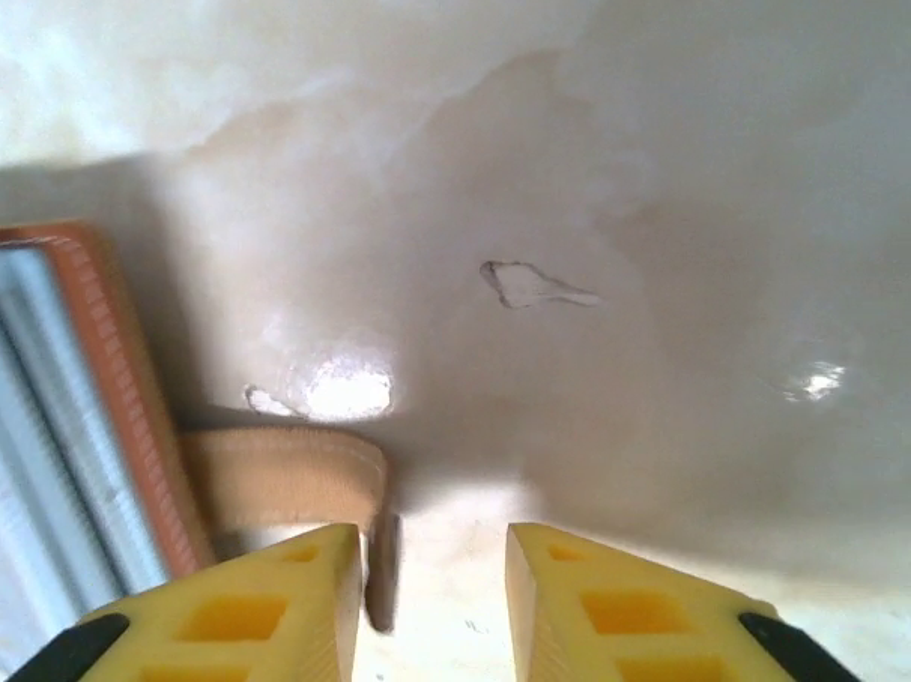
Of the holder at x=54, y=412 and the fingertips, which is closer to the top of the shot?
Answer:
The holder at x=54, y=412 is nearer the top of the shot than the fingertips.
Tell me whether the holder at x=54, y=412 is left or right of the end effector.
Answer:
left
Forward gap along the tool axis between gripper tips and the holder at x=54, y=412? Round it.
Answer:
Roughly 1 centimeter.
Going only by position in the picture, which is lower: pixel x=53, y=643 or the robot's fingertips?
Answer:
In the picture, pixel x=53, y=643 appears lower than the robot's fingertips.
